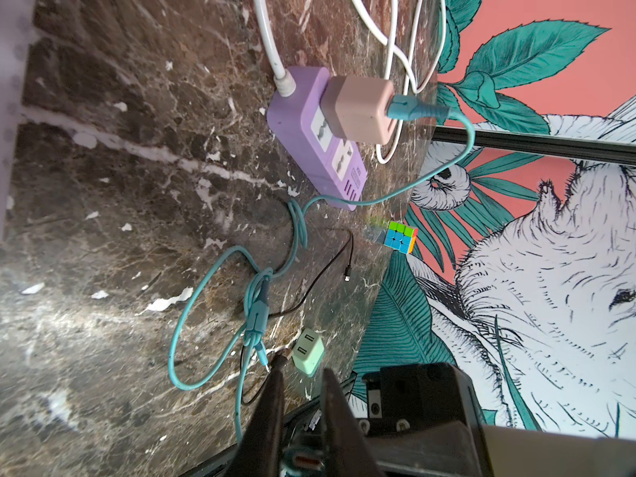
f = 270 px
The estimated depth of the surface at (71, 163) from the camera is 103 mm.
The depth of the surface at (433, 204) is 836 mm.
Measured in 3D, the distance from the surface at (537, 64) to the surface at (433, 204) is 366 mm.
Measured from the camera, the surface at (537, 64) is 594 mm away.
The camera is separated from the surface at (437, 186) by 847 mm.
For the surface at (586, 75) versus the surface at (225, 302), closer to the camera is the surface at (225, 302).
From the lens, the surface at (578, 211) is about 704 mm away.
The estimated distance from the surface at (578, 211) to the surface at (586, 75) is 293 mm.
